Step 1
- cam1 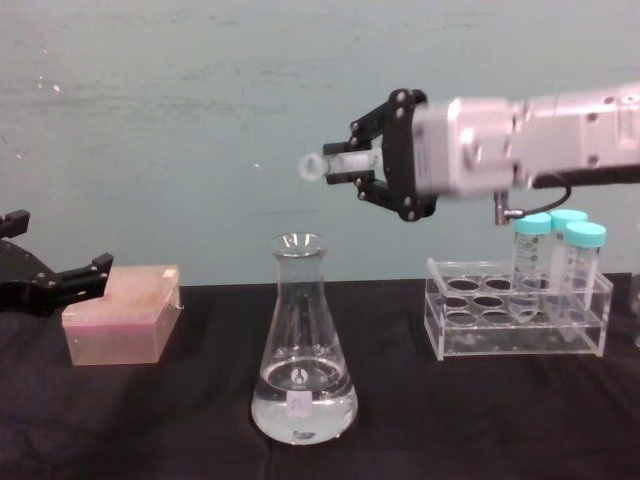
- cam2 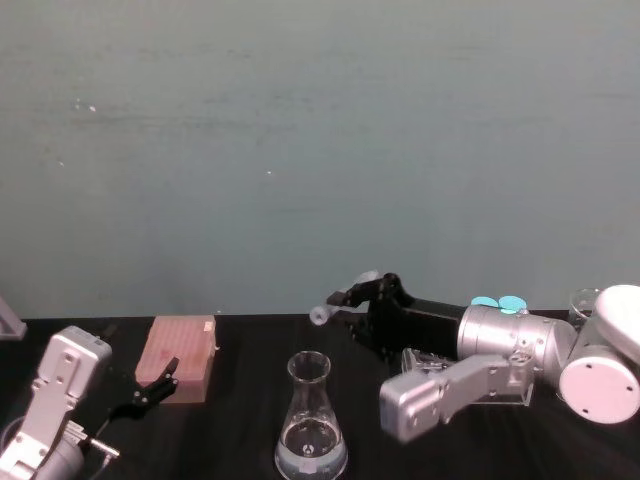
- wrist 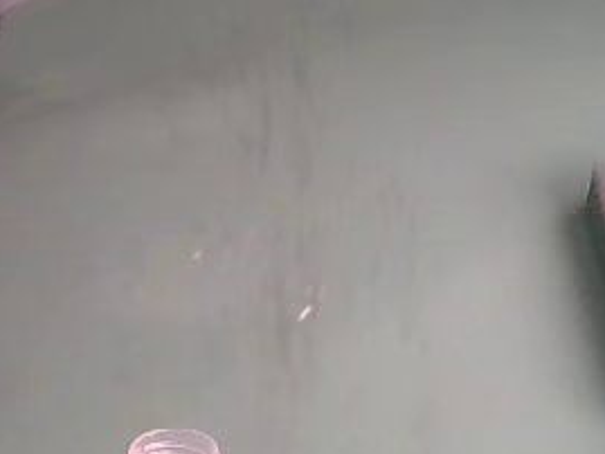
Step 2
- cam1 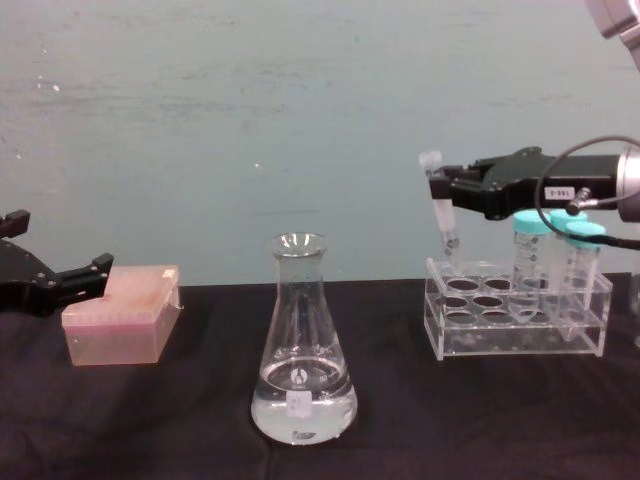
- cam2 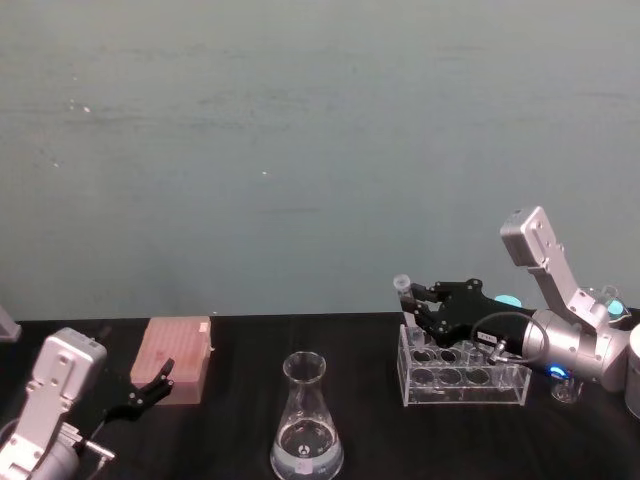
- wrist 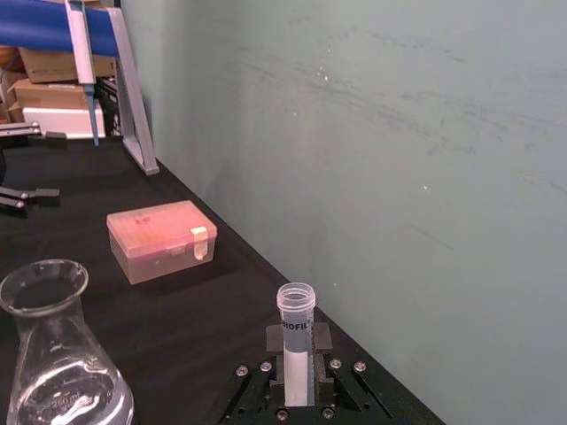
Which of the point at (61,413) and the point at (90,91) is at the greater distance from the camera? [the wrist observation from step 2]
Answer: the point at (90,91)
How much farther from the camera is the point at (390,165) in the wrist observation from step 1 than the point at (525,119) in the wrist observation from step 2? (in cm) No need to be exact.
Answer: 45 cm
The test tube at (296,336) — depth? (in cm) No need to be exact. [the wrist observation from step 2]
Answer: 15 cm
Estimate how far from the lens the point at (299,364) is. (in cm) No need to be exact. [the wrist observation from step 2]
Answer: 15 cm
